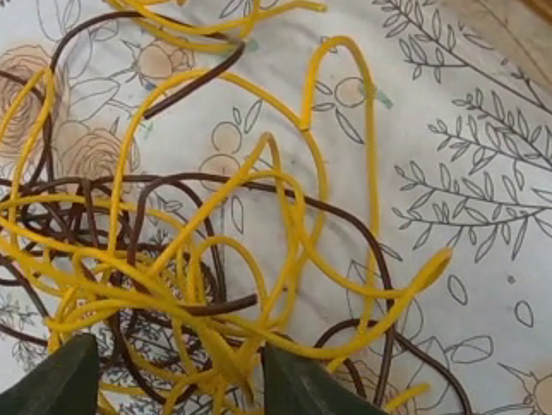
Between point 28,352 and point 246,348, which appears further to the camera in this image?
point 28,352

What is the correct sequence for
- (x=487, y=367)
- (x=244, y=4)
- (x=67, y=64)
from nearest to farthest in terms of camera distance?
(x=487, y=367), (x=244, y=4), (x=67, y=64)

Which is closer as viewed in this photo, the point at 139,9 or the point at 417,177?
the point at 417,177

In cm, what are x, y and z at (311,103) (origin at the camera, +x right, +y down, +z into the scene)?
(0.9, -2.7, 18.5)

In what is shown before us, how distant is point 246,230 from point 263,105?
3.5 centimetres

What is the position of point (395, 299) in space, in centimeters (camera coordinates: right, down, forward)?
(2.9, 2.3, 17.1)

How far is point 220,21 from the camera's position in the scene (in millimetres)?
198

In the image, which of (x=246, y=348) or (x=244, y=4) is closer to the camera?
(x=246, y=348)

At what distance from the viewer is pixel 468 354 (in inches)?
6.51

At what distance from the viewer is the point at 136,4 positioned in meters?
0.205

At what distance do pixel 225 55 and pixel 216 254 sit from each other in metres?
0.057

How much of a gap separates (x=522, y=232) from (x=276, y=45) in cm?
8.0

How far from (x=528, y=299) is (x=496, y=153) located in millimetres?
35

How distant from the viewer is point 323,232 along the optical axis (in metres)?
0.181

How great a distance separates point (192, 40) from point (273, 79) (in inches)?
1.15

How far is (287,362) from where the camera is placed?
0.402 feet

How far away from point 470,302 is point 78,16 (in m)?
0.148

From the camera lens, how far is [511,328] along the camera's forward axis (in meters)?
0.163

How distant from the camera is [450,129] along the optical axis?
173 millimetres

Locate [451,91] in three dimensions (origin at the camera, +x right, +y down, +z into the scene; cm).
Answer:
(4.2, -2.8, 17.4)

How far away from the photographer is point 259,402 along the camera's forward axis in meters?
0.182

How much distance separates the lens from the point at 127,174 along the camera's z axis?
0.204 m

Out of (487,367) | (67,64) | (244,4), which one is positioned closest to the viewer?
(487,367)
